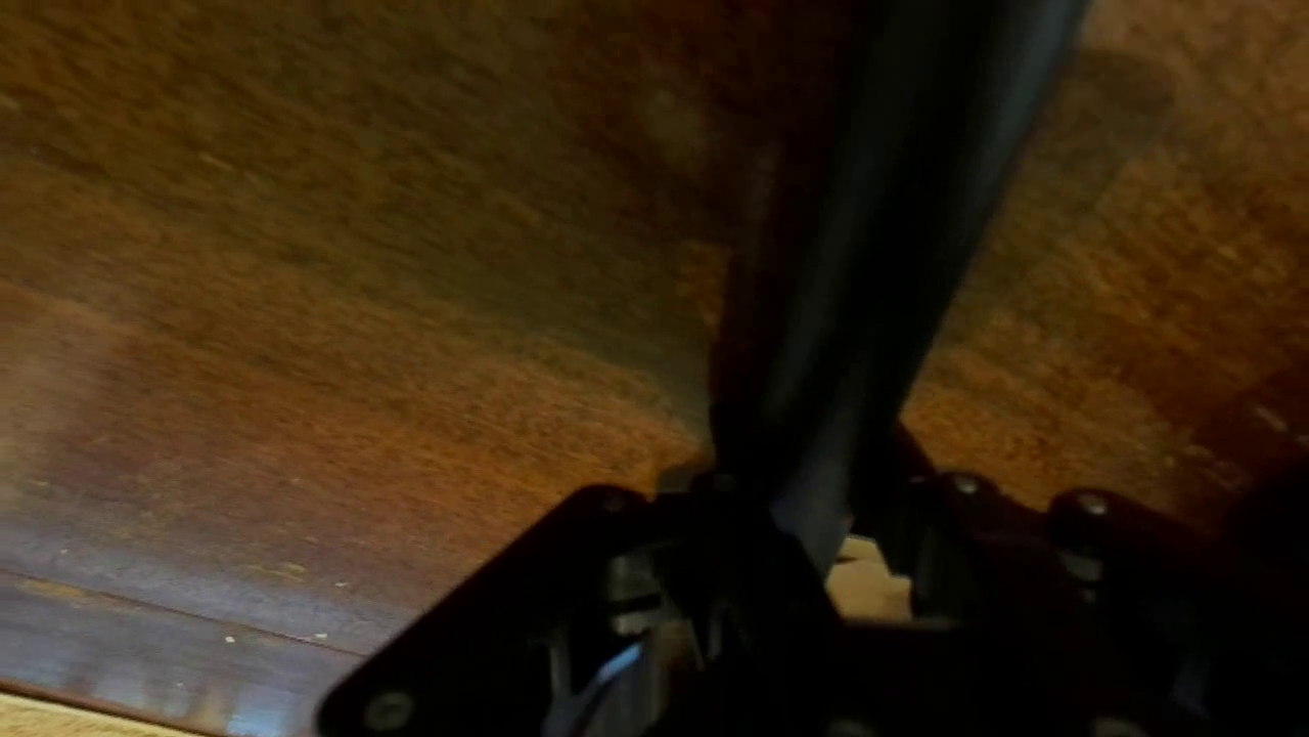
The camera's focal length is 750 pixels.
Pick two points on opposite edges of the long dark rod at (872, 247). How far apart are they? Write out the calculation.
Physical size ≈ 2.7 cm
Endpoints: (808, 218), (957, 287)
Size in the image = √((957 − 808)² + (287 − 218)²) = 164 px
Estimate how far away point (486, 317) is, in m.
0.16
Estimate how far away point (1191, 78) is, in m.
0.11
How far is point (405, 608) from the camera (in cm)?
26.7
